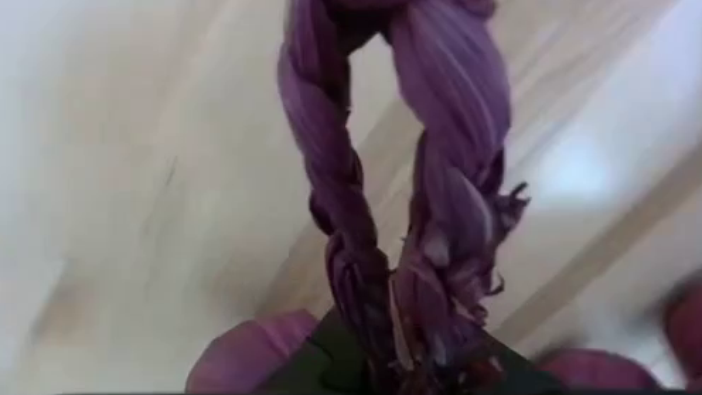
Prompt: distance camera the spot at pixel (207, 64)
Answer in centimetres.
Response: 10.8 centimetres

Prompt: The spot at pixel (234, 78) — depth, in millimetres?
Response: 111 millimetres

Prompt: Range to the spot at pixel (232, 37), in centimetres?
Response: 10.7 centimetres

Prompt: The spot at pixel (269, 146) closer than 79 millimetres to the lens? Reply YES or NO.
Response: NO

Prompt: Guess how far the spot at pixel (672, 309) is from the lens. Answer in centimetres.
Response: 18.4 centimetres

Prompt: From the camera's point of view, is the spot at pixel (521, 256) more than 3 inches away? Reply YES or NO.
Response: YES

